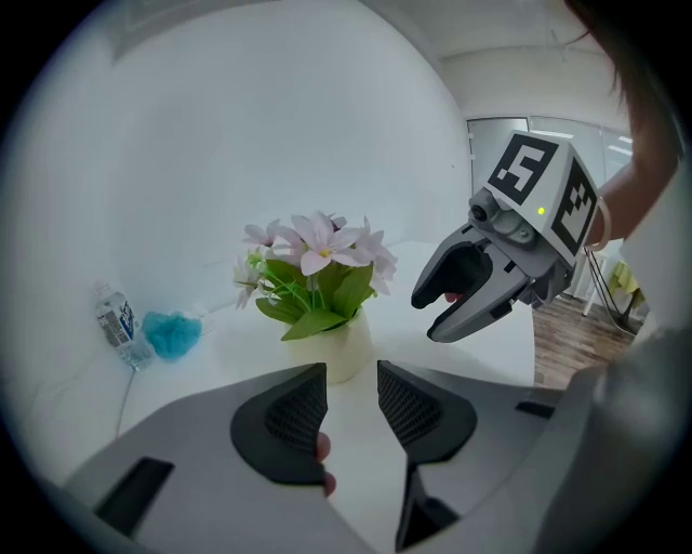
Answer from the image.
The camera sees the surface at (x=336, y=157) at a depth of 506 millimeters.
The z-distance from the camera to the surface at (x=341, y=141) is 494 millimeters.
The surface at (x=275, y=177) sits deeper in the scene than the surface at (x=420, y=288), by 219 millimeters.
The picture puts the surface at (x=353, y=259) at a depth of 124 millimeters.
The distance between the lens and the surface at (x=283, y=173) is 409 millimeters.
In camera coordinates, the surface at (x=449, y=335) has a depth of 109 millimeters.
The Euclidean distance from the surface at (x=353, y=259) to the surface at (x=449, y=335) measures 95 millimeters.
